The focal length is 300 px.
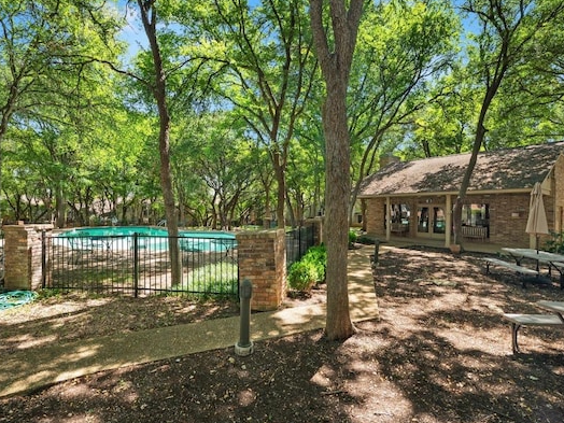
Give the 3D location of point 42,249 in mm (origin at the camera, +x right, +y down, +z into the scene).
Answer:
(-5678, 892, 6819)

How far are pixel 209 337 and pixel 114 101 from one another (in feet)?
28.6

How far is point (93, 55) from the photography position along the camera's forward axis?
7.94m

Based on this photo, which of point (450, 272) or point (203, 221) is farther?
point (203, 221)

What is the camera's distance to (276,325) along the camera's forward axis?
4.80 metres

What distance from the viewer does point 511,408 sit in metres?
2.98

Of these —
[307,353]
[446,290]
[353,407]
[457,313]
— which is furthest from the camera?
[446,290]

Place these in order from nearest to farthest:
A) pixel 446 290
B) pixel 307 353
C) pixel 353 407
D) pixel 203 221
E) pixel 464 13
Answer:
pixel 353 407, pixel 307 353, pixel 446 290, pixel 464 13, pixel 203 221

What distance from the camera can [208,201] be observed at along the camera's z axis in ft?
102

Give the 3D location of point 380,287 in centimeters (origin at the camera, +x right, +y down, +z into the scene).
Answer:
(235, 184, 740)

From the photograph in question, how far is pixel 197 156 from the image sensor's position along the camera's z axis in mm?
20827

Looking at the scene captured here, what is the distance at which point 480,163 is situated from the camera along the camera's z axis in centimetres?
1707

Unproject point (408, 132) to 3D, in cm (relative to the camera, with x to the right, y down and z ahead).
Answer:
(952, -596, 2350)

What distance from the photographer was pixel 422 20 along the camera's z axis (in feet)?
37.2

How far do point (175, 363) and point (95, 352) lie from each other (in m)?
1.18

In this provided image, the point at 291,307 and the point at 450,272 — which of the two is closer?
the point at 291,307

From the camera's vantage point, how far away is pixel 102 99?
31.2 ft

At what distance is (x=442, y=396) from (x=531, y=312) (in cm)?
395

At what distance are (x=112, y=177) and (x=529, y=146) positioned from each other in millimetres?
27857

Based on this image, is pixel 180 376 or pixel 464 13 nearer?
pixel 180 376

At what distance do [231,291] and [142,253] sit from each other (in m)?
8.34

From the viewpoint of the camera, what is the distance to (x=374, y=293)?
22.0ft

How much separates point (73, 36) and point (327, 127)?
8182 mm
